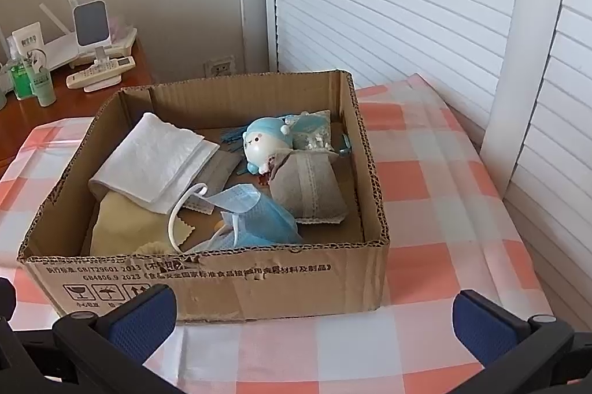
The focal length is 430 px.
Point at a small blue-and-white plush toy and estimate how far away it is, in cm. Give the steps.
Location: (267, 137)
Endpoints: (244, 148), (291, 141)
Span in pixels = sqrt((291 - 244)**2 + (148 - 141)**2) = 48 px
True span ~ 4.3 cm
Depth = focal length * true span / span in pixels = 430 * 4.3 / 48 = 38.5 cm
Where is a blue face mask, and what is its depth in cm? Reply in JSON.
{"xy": [258, 221], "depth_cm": 26.3}
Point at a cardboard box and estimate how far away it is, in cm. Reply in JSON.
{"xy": [335, 273], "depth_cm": 26.5}
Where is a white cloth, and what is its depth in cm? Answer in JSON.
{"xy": [155, 163], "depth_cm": 36.4}
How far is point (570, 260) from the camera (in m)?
0.380
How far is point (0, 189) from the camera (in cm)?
41.8
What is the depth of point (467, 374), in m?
0.260
